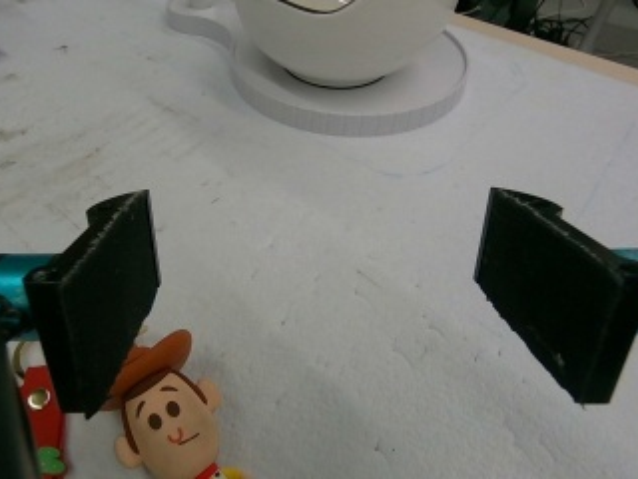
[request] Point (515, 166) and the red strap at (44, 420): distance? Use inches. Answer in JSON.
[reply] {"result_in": 9.9}
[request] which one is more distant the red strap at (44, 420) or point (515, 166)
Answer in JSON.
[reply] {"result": "point (515, 166)"}
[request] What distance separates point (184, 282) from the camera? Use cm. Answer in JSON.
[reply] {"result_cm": 18.6}
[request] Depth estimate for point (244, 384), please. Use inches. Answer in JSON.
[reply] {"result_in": 6.2}
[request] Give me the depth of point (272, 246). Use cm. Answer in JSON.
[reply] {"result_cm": 20.2}
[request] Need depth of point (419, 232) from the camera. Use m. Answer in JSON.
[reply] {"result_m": 0.213}
